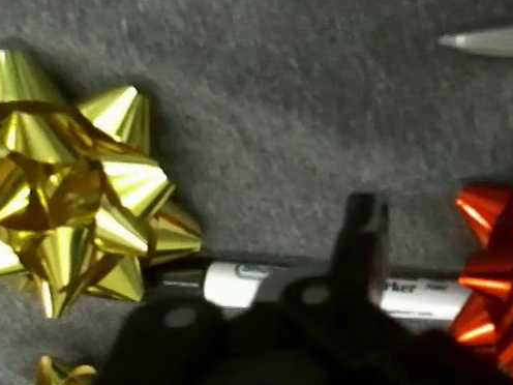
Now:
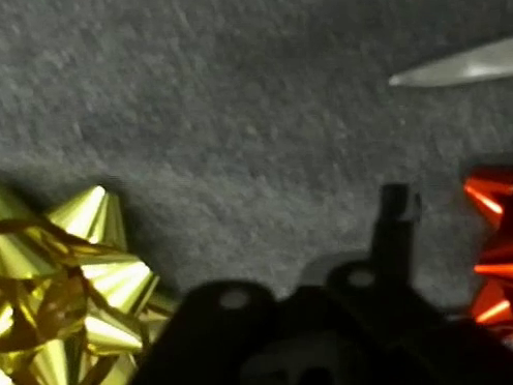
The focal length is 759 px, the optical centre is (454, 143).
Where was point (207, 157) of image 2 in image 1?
[244, 80]
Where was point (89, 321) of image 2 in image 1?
[100, 216]
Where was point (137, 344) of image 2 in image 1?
[143, 247]
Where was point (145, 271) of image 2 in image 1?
[162, 179]
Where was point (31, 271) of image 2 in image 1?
[53, 157]
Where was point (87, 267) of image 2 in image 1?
[108, 164]
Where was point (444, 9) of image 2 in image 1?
out of view
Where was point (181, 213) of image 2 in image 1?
[209, 130]
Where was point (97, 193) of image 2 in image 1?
[130, 93]
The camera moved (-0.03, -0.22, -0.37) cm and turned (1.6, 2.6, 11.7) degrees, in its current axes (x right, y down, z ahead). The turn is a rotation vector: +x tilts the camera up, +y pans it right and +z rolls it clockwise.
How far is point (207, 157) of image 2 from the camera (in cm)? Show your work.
Same point in image 1: (244, 80)
Lens distortion: small
With the camera's turn undone = (244, 80) rotated by (-1.6, -2.6, -11.7) degrees = (201, 148)
Shift in y = 148 - 157 = -9 px, too small to triangulate
Depth ≈ 18.7 cm
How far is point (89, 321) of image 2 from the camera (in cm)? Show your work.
Same point in image 1: (100, 216)
Lens distortion: small
With the camera's turn undone = (100, 216) rotated by (-1.6, -2.6, -11.7) degrees = (81, 315)
Shift in x = 81 - 89 = -8 px, too small to triangulate
Depth ≈ 18.6 cm
